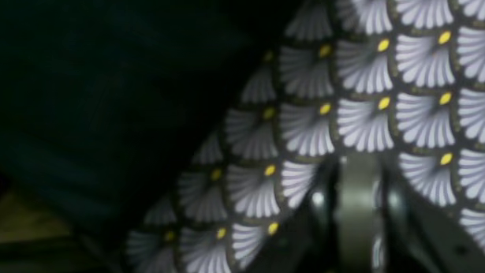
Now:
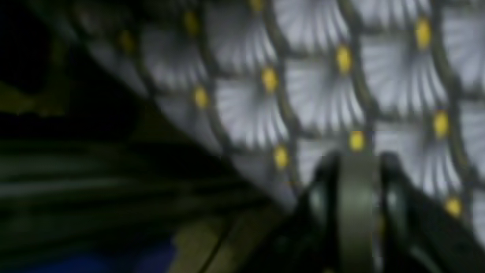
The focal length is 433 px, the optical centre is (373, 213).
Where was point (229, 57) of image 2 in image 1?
[190, 268]
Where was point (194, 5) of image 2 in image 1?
[168, 226]
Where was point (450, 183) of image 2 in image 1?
out of view
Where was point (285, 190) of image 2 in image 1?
out of view
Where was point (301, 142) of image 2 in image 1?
out of view
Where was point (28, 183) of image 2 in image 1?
out of view
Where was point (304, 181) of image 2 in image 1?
out of view
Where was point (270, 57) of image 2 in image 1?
out of view
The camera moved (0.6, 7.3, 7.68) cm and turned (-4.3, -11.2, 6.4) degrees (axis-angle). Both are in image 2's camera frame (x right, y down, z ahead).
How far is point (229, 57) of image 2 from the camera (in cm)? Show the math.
Same point in image 1: (190, 268)
Lens distortion: small
Corrected for the turn = (190, 268) rotated by (4.3, 11.2, -6.4) degrees = (289, 247)
Parallax in y = 247 − 57 = 190 px
Pixels from centre = 247 − 213 = 34 px
Depth = (focal length × move down − pixels from centre × move ahead) ÷ parallax = (433 × 7.3 − 34 × 7.68) ÷ 190 = (3160.9 − 261.12) ÷ 190 = 2899.78 ÷ 190 = 15.3 cm
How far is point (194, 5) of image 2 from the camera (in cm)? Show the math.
Same point in image 1: (168, 226)
Lens distortion: small
Corrected for the turn = (168, 226) rotated by (4.3, 11.2, -6.4) degrees = (265, 210)
Parallax in y = 210 − 5 = 205 px
Pixels from centre = 210 − 213 = -3 px
Depth = (focal length × move down − pixels from centre × move ahead) ÷ parallax = (433 × 7.3 − (-3) × 7.68) ÷ 205 = (3160.9 − (-23.04)) ÷ 205 = 3183.94 ÷ 205 = 15.5 cm
